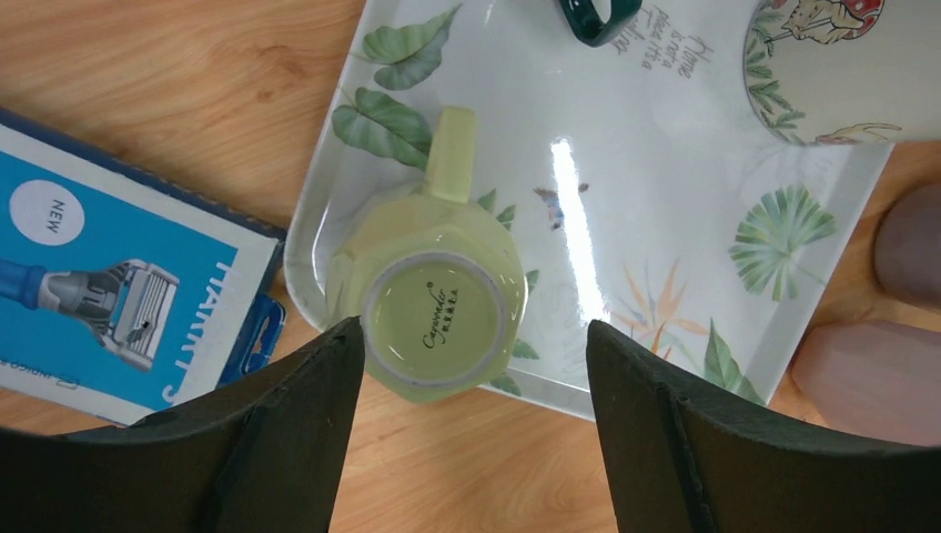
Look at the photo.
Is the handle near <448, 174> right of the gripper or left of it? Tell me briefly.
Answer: From what I can see, left.
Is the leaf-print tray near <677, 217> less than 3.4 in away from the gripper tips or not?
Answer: no
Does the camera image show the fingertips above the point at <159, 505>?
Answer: Yes.
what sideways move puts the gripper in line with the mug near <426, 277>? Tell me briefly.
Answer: About 0.6 in left, I think.
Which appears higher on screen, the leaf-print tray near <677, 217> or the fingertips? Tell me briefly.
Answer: In the image, the leaf-print tray near <677, 217> appears higher than the fingertips.
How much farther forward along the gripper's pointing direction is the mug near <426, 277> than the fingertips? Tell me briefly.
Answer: Something like 0.4 in.
